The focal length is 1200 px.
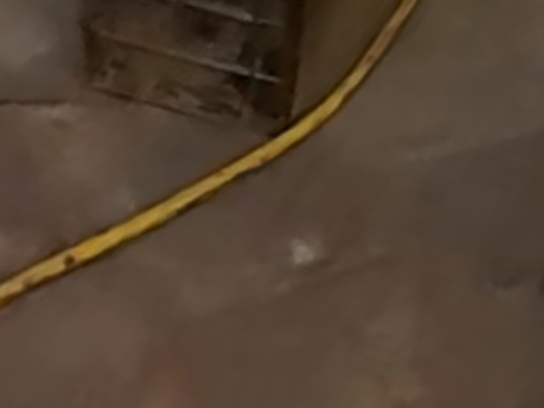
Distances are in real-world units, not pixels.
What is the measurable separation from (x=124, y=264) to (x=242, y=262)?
2.24 inches

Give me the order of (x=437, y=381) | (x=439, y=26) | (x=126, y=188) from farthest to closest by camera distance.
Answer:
(x=439, y=26) > (x=126, y=188) > (x=437, y=381)

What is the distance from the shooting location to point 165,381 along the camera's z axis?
1.781 ft

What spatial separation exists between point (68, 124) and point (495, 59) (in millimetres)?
239

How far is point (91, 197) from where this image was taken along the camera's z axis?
60.6 cm

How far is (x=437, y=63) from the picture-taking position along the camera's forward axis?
26.43 inches

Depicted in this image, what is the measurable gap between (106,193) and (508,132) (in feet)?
0.697

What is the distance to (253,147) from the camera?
61.8 cm

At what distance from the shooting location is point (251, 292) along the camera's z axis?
0.567m

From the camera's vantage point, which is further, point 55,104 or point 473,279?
point 55,104

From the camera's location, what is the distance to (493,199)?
24.79 inches

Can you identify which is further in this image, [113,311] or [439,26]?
[439,26]

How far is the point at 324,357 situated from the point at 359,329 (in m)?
0.021

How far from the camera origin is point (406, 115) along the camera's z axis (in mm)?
643

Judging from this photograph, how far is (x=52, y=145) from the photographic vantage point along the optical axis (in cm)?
63.6

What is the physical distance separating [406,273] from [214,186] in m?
0.106

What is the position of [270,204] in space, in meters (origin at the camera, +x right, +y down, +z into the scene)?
(-0.001, 0.000, 0.609)

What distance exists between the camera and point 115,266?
57.8 cm

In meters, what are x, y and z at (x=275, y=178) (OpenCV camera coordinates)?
(0.002, -0.013, 0.618)

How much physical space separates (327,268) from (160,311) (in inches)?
3.15

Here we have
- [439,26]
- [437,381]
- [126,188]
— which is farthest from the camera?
[439,26]

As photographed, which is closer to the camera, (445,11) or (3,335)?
(3,335)

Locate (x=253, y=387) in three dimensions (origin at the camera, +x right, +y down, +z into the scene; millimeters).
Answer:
(-8, 81, 538)
